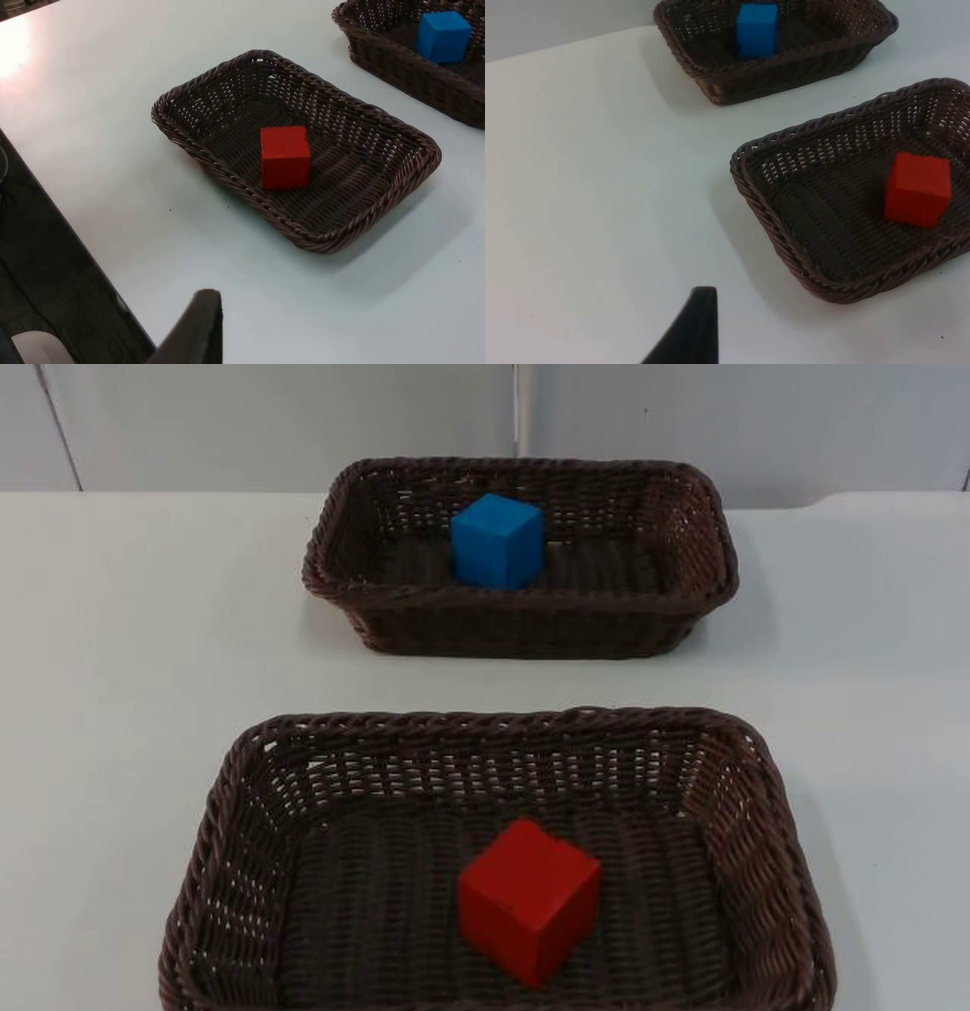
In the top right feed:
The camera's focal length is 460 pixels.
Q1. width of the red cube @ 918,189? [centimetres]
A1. roughly 6.0 centimetres

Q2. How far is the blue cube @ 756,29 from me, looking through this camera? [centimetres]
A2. roughly 60.7 centimetres

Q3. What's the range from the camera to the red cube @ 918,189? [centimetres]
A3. roughly 42.8 centimetres

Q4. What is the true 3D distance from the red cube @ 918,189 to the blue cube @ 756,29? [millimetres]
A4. roughly 307 millimetres

